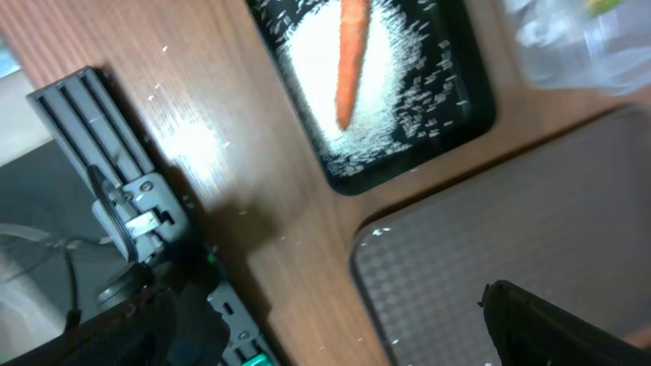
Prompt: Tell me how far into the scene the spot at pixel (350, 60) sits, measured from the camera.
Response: 30.9 cm

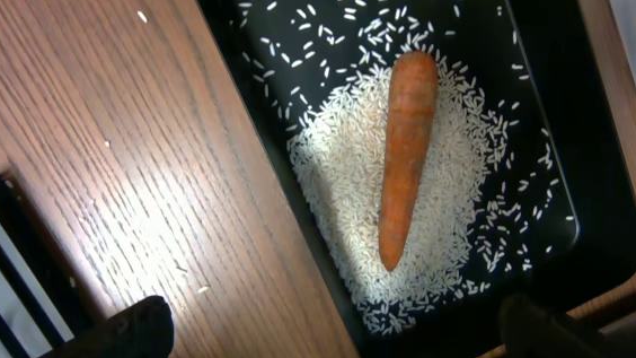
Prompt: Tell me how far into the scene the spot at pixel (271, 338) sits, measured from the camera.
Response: 24.0 cm

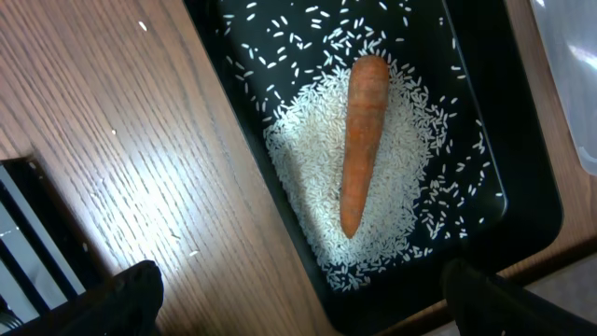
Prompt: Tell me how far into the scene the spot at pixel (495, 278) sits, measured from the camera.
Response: 7.5 cm

